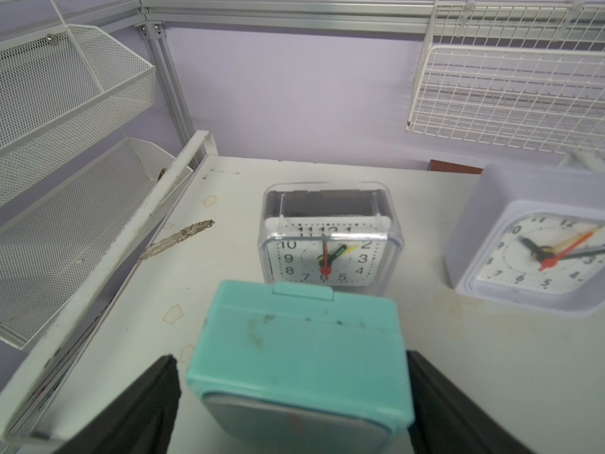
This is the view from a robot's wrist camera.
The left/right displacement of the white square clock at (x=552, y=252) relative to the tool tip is 4.6 in right.
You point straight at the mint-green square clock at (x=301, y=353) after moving 0.1 in right and 1.1 in up.
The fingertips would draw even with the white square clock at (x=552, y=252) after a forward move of 1.3 in.
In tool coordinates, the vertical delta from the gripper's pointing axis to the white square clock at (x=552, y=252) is 1.0 in up.
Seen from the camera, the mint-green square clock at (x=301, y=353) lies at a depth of 2.7 in.
